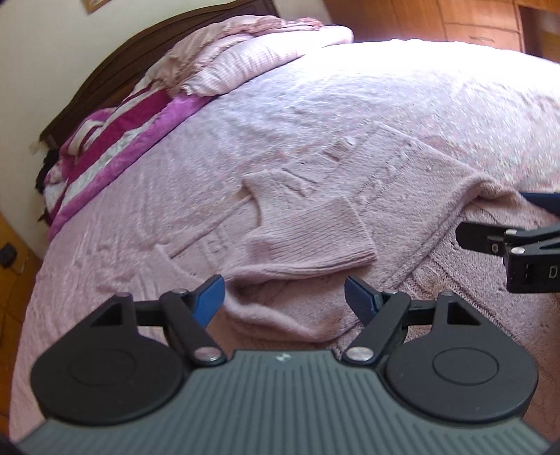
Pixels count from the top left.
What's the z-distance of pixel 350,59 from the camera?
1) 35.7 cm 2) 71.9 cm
2
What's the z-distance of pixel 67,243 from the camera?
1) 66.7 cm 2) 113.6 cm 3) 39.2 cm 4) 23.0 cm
1
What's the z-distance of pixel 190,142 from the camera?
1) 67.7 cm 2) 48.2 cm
1
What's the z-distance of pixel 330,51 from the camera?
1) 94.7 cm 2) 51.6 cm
1
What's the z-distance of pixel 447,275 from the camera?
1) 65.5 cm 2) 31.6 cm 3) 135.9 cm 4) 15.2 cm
4
